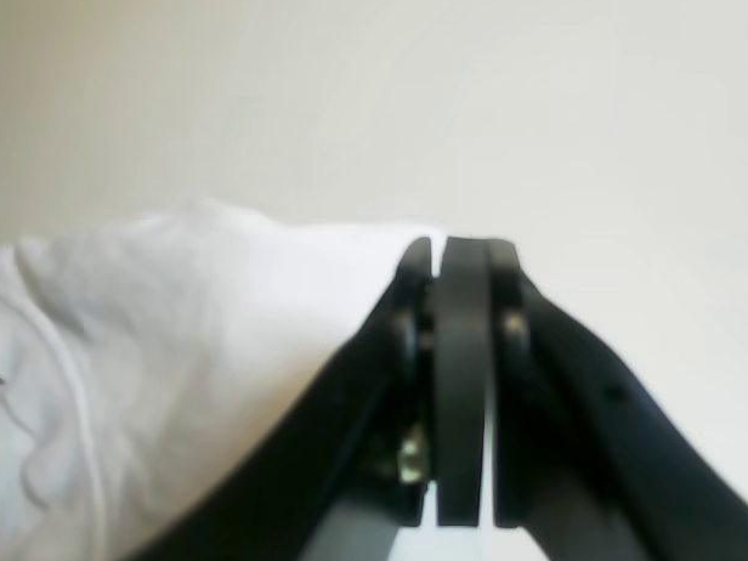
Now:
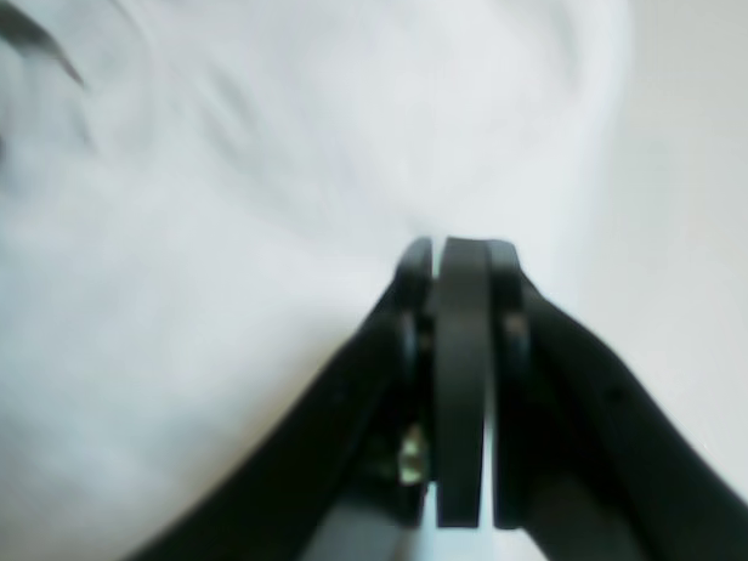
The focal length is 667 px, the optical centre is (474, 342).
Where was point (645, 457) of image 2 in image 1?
on the gripper
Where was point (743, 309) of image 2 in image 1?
hidden
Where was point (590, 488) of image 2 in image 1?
on the gripper
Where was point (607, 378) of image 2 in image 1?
on the gripper
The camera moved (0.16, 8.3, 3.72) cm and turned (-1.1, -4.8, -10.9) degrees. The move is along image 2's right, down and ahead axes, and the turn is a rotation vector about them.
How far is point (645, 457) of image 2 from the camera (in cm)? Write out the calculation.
Match in image 1: it moves with the camera, so can't triangulate
Estimated depth ~ 7.2 cm
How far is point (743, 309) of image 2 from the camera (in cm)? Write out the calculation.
Match in image 1: hidden, so can't triangulate
Estimated depth ~ 22.2 cm
